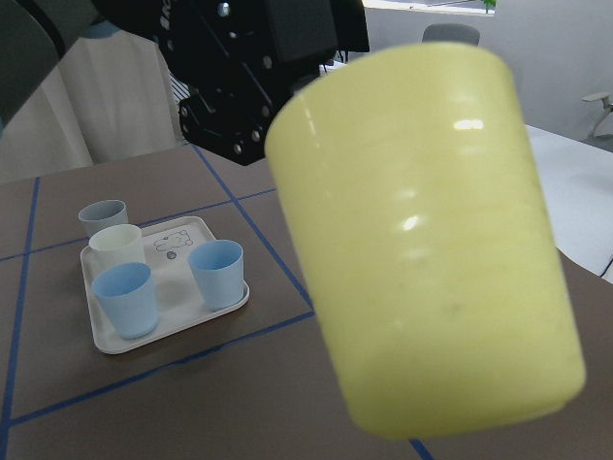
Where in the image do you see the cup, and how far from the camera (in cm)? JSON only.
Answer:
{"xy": [434, 242], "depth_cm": 12.4}

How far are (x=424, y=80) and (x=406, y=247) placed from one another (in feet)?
0.157

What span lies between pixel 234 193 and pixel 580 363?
89.9cm

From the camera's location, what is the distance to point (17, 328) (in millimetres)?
651

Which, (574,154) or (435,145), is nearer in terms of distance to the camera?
(435,145)

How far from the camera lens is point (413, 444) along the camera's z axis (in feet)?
1.508

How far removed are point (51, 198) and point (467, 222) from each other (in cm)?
109.5

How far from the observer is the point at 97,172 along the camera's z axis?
3.739 feet

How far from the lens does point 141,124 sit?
174.5 cm

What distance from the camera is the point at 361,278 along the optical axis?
0.434ft

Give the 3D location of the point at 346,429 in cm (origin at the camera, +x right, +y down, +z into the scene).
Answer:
(4.3, 21.3, 47.9)

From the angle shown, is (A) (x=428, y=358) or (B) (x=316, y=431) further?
(B) (x=316, y=431)

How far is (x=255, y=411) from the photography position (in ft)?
1.658

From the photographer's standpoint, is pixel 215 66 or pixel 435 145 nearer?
pixel 435 145

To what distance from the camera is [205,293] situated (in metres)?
0.634

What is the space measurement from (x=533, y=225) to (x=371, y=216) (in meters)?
0.048

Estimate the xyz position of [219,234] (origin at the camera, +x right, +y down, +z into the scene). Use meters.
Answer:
(-0.163, 0.008, 0.842)

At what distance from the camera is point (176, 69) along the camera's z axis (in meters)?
0.237
